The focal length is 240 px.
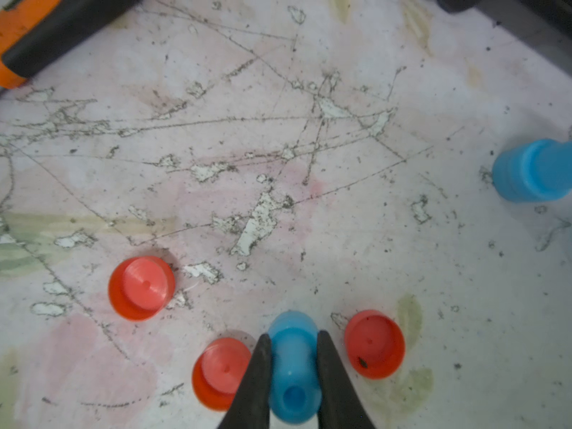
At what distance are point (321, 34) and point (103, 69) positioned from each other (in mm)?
111

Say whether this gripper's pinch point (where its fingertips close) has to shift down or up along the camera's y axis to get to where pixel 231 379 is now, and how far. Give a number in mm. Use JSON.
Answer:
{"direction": "down", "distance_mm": 22}

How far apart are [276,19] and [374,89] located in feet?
0.199

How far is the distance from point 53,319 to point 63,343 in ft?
0.037

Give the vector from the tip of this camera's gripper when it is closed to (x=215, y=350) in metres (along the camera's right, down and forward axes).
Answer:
(-0.035, 0.009, 0.016)

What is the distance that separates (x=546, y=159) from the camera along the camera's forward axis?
96 mm

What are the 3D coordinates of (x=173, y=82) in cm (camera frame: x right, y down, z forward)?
(-5.6, -6.1, 11.9)

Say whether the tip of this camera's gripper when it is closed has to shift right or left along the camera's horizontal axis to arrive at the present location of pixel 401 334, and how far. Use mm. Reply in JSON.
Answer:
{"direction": "right", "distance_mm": 50}

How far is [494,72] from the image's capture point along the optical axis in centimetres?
12.0

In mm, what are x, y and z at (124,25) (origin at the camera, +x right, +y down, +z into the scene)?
(-81, -89, 120)

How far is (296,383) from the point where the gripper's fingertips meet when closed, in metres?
0.019

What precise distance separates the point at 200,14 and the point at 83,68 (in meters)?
0.063

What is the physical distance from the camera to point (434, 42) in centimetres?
12.0

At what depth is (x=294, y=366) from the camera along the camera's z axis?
0.080 metres

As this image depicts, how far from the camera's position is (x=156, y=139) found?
0.118 meters

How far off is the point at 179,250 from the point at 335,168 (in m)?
0.084

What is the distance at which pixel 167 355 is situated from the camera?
0.376 feet

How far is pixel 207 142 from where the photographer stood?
118mm

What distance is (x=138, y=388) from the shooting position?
11.4 cm

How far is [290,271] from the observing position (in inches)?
4.58

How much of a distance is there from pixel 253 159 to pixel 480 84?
0.398 ft

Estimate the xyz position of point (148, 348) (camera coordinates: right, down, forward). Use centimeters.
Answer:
(-6.4, 5.8, 11.5)
